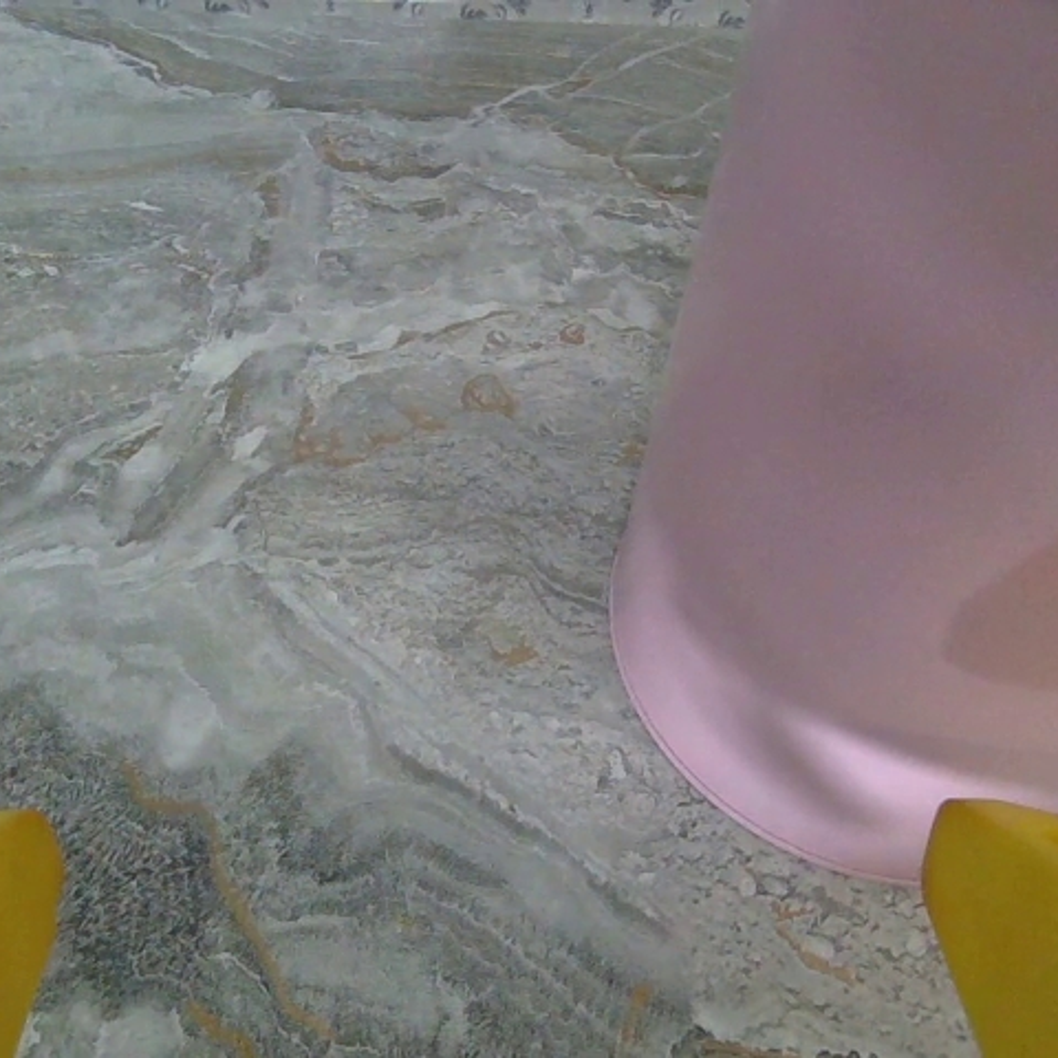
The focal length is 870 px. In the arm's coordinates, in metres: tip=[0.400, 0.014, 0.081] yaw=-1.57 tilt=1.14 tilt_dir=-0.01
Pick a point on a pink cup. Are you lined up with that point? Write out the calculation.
Pink cup: at (904, 422)
Going straight down, the gripper lands at: (477, 987)
Error right in the picture ≈ 0.041 m
Error up in the picture ≈ 0.032 m
Picture right, in the arm's axes = (cos(yaw), sin(yaw)) = (cos(-1.57), sin(-1.57)) = (0.001, -1.000)
Picture up, in the arm's axes = (-sin(yaw), cos(yaw)) = (1.000, 0.001)
Move = error right × picture right + error up × picture up = 0.041 × (0.001, -1.000) + 0.032 × (1.000, 0.001) = (0.032, -0.041) m
New position = tip + move = (0.400, 0.014) + (0.032, -0.041) = (0.432, -0.027) m
Length of the move = √(0.032² + (-0.041)²) = 0.052 m
Lined up (within 0.02 m)? 0.052 ≥ 0.02, so no
